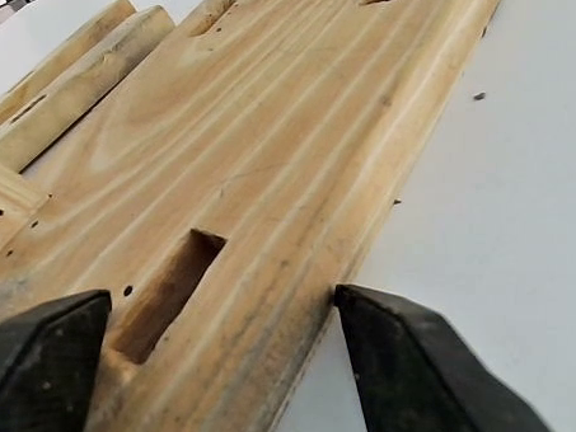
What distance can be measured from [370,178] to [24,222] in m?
0.156

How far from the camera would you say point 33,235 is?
15.6 cm

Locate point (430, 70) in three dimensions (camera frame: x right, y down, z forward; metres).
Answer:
(0.044, -0.045, 0.134)

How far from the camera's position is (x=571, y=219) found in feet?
0.358

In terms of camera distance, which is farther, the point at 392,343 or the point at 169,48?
the point at 169,48

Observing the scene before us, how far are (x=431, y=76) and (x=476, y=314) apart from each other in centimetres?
7.7

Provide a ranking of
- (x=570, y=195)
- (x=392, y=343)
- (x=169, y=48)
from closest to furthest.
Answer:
(x=392, y=343) → (x=570, y=195) → (x=169, y=48)

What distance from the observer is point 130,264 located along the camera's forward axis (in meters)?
0.114

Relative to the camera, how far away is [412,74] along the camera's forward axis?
0.127 meters

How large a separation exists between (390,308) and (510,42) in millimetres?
130

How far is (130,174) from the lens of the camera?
0.509 ft

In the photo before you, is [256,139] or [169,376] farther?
[256,139]

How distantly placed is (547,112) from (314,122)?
7.1 centimetres

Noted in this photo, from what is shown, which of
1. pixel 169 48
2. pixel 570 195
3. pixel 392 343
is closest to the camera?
pixel 392 343

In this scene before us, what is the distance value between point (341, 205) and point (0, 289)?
133mm

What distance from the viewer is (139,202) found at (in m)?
0.137

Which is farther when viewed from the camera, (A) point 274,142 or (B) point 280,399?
(A) point 274,142

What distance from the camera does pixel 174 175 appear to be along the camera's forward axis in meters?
0.139

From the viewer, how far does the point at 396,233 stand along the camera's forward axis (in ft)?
0.387

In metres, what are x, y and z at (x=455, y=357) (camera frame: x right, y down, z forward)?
(0.027, 0.023, 0.064)

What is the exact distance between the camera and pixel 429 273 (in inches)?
4.26

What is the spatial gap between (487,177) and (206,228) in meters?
0.084

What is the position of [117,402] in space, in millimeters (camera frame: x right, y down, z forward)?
(-38, 42, 79)
